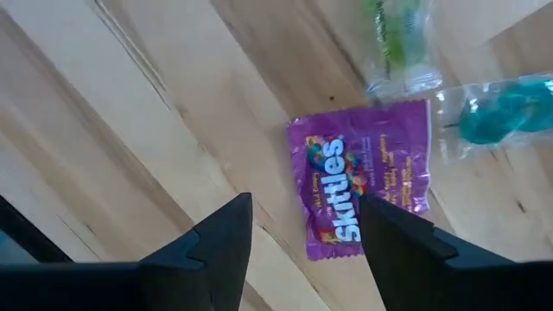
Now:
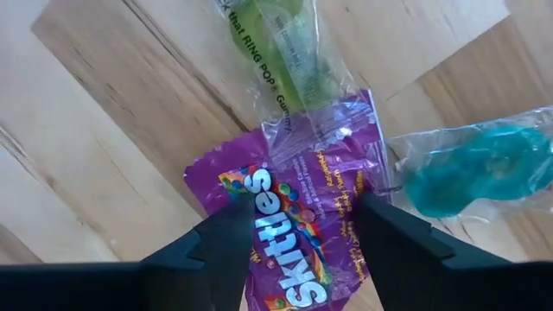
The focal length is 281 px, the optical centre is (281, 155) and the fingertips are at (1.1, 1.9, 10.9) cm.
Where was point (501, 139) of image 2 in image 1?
[534, 88]
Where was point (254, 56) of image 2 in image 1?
[379, 18]
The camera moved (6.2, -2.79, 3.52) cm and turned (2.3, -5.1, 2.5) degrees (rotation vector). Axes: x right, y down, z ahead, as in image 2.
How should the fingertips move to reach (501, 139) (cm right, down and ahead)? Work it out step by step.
Match in image 1: (534, 88)
Lens distortion: small
Corrected for the turn = (534, 88) rotated by (-2.3, 5.1, -2.5) degrees = (577, 82)
Disparity in x = 577 - 501 = 76 px
Pixels from centre = 577 - 281 = 296 px
Depth = (focal length * move right - pixels from centre * move ahead) / disparity = (281 * 6.2 - 296 * 3.52) / 76 = (1742.2 - 1041.92) / 76 = 700.28 / 76 = 9.2 cm
Right of the camera = (x - centre x) * depth / focal length = (501 - 281) * 9.2 / 281 = 7.2 cm
Down from the camera = (y - centre y) * depth / focal length = (139 - 155) * 9.2 / 281 = -0.5 cm
From the fingertips = (right, down, depth) - fingertips = (7.2, -0.5, 9.2) - (1.1, 1.9, 10.9) = (6.1, -2.4, -1.7) cm
Would the fingertips close on that exact spot? no
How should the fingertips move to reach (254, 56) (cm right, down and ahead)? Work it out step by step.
Match in image 1: (379, 18)
Lens distortion: small
Corrected for the turn = (379, 18) rotated by (-2.3, 5.1, -2.5) degrees = (400, 23)
Disparity in x = 400 - 254 = 146 px
Pixels from centre = 400 - 281 = 119 px
Depth = (focal length * move right - pixels from centre * move ahead) / disparity = (281 * 6.2 - 119 * 3.52) / 146 = (1742.2 - 418.88) / 146 = 1323.32 / 146 = 9.1 cm
Right of the camera = (x - centre x) * depth / focal length = (254 - 281) * 9.1 / 281 = -0.9 cm
Down from the camera = (y - centre y) * depth / focal length = (56 - 155) * 9.1 / 281 = -3.2 cm
From the fingertips = (right, down, depth) - fingertips = (-0.9, -3.2, 9.1) - (1.1, 1.9, 10.9) = (-2.0, -5.1, -1.8) cm
Would the fingertips close on that exact spot? no
